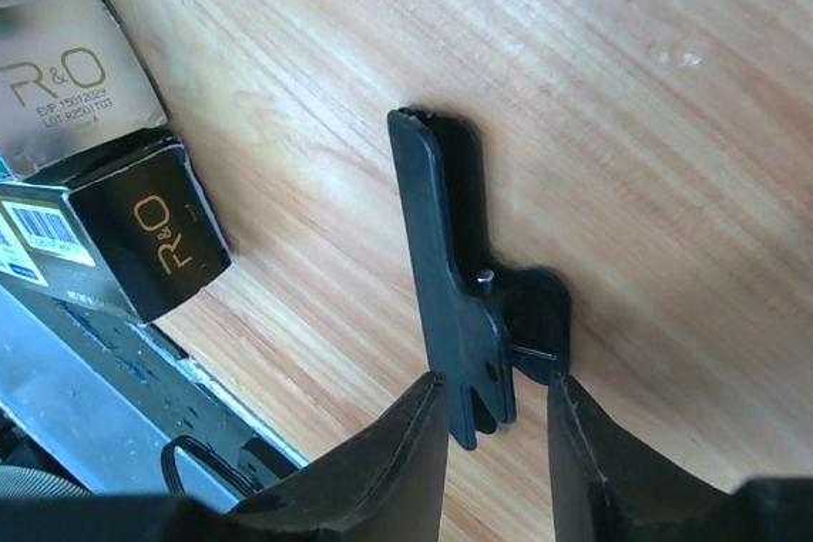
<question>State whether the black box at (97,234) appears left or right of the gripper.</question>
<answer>left</answer>
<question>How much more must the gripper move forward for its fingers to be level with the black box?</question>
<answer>0.048 m</answer>
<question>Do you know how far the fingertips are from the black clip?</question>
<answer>0.020 m</answer>
